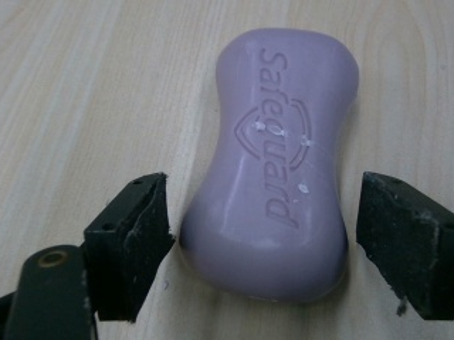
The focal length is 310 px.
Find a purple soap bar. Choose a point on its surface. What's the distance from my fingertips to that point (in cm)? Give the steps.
Where the fingertips would meet: pixel (264, 190), depth: about 11.4 cm
Purple soap bar: pixel (264, 237), depth: about 8.8 cm
Ahead = object depth - fingertip depth = 8.8 - 11.4 = -2.6 cm
Right of the fingertips: about -0.2 cm
Down from the fingertips: about 1.2 cm
Total distance = sqrt(ahead^2 + right^2 + down^2) = sqrt((-2.6)^2 + (-0.2)^2 + 1.2^2) = 2.9 cm
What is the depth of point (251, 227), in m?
0.089
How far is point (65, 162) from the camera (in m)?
0.129
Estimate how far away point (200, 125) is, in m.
0.131
